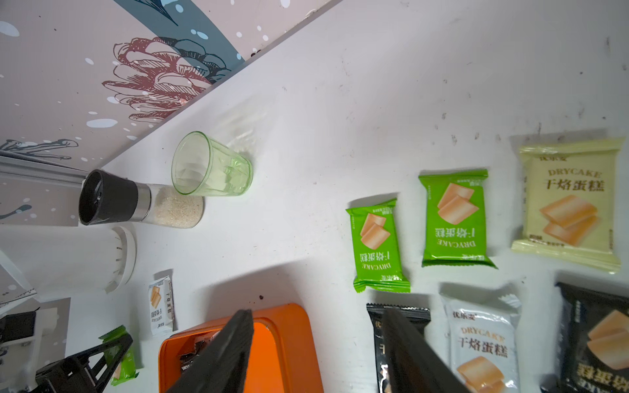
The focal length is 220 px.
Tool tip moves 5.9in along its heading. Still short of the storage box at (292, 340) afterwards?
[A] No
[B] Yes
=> A
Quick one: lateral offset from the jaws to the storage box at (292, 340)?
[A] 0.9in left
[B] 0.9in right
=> A
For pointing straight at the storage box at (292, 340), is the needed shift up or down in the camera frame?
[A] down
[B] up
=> A
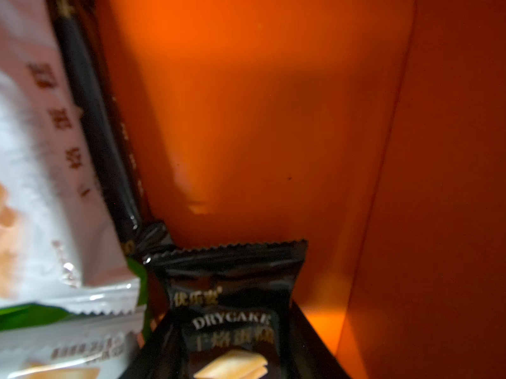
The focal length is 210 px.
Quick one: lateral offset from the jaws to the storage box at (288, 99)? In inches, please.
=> 0.7in right
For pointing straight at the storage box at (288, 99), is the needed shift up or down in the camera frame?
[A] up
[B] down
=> A
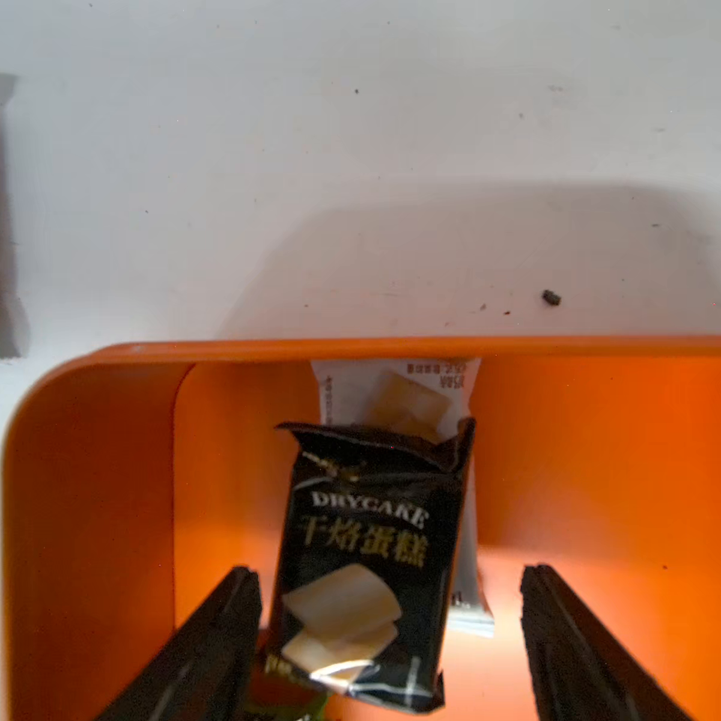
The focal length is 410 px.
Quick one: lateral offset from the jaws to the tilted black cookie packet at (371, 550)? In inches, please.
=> 0.2in left
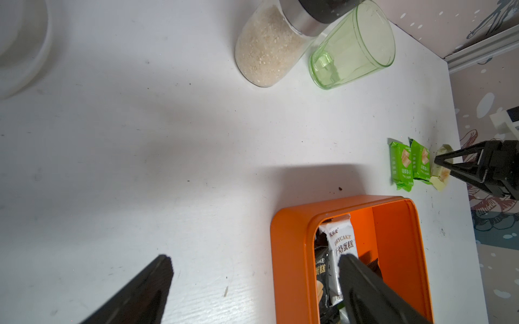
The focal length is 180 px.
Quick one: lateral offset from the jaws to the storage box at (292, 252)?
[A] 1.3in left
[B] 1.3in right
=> B
